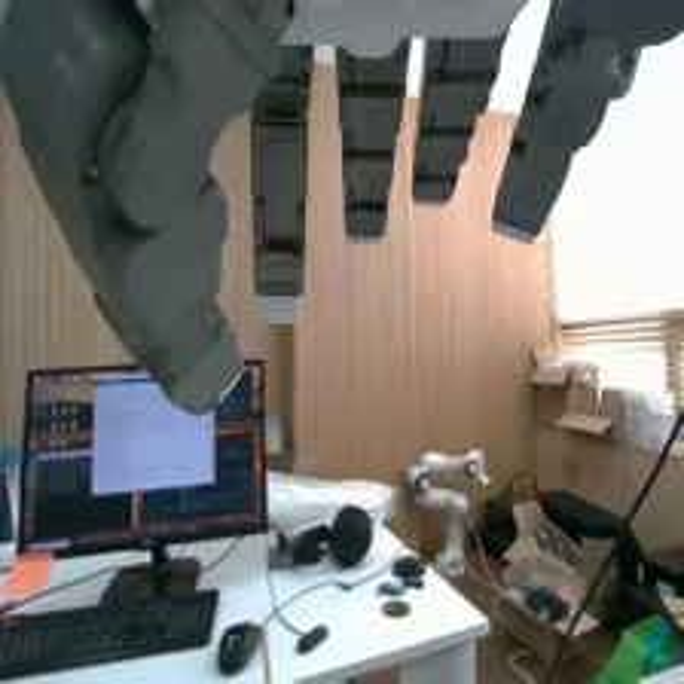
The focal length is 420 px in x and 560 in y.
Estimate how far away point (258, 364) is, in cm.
105.5
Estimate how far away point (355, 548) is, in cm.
101.0
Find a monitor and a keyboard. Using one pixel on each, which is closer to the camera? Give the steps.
Monitor: at (77, 450), depth ≈ 95.1 cm
Keyboard: at (47, 642), depth ≈ 76.8 cm
Depths: 76.8 < 95.1
Answer: keyboard
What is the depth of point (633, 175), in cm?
285.5
